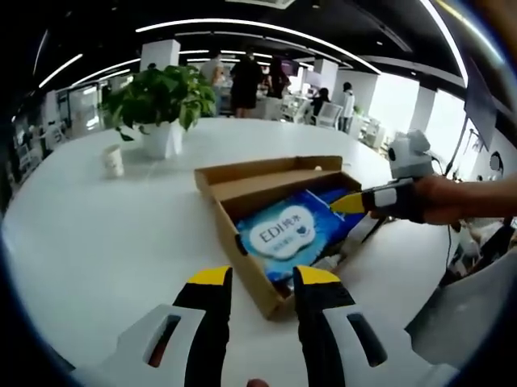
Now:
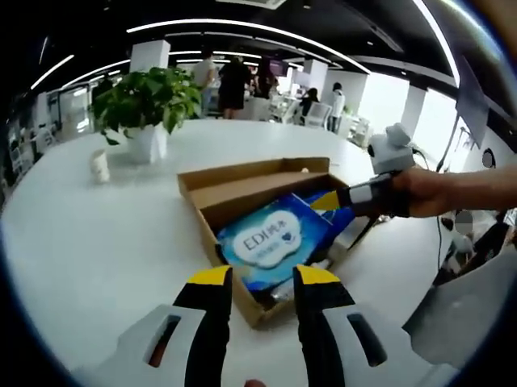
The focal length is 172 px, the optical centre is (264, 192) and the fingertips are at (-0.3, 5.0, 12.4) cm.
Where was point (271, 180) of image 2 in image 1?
[286, 176]
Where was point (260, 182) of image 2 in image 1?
[276, 178]
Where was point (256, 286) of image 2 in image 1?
[272, 277]
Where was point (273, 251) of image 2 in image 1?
[288, 243]
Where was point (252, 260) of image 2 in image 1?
[268, 252]
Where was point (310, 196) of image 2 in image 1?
[324, 193]
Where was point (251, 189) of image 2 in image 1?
[267, 184]
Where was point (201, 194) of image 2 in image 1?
[220, 188]
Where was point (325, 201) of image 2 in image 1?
[346, 202]
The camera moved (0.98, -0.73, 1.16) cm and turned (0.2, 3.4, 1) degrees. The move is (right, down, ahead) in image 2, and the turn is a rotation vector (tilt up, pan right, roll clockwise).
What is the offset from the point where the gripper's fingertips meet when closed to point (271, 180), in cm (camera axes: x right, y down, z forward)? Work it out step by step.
Same point in image 1: (286, 176)
Lens distortion: small
Corrected for the turn = (286, 176) rotated by (-0.2, -3.4, -1) degrees = (275, 176)
Disparity in x = 275 - 271 = 4 px, too small to triangulate
Depth ~ 35.9 cm
Right of the camera = (x - centre x) * depth / focal length = (271 - 264) * 35.9 / 172 = 1.5 cm
Down from the camera = (y - centre y) * depth / focal length = (180 - 192) * 35.9 / 172 = -2.5 cm
Offset = (right, down, depth) - fingertips = (1.5, -2.5, 35.9) - (-0.3, 5.0, 12.4) = (1.8, -7.5, 23.5) cm
Between the fingers? no
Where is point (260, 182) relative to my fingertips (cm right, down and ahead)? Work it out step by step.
Same point in image 1: (276, 178)
Lens distortion: small
Corrected for the turn = (276, 178) rotated by (-0.2, -3.4, -1) degrees = (266, 179)
Disparity in x = 266 - 260 = 6 px, too small to triangulate
Depth ~ 33.8 cm
Right of the camera = (x - centre x) * depth / focal length = (260 - 264) * 33.8 / 172 = -0.8 cm
Down from the camera = (y - centre y) * depth / focal length = (182 - 192) * 33.8 / 172 = -2.0 cm
Offset = (right, down, depth) - fingertips = (-0.8, -2.0, 33.8) - (-0.3, 5.0, 12.4) = (-0.5, -7.0, 21.4) cm
Between the fingers? no
